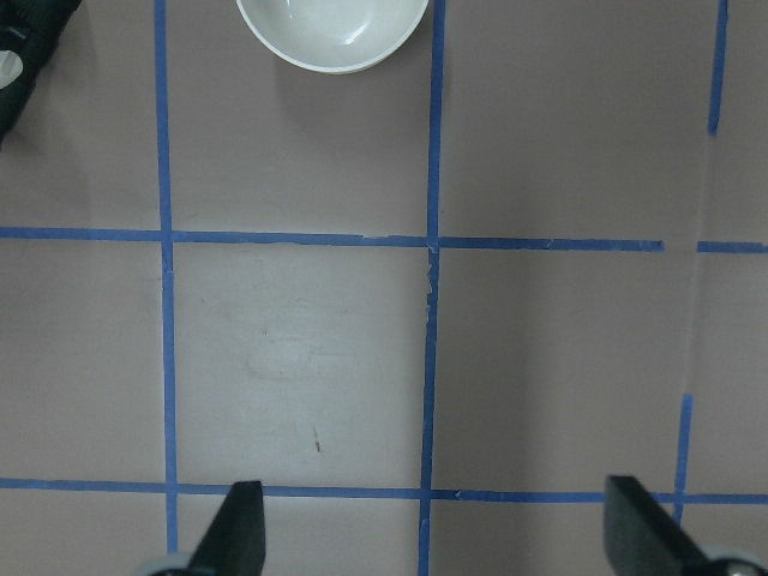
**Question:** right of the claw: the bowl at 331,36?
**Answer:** No

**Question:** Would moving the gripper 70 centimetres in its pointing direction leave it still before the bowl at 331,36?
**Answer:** No

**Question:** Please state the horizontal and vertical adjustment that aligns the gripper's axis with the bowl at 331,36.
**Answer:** Left 6.2 centimetres and up 23.7 centimetres

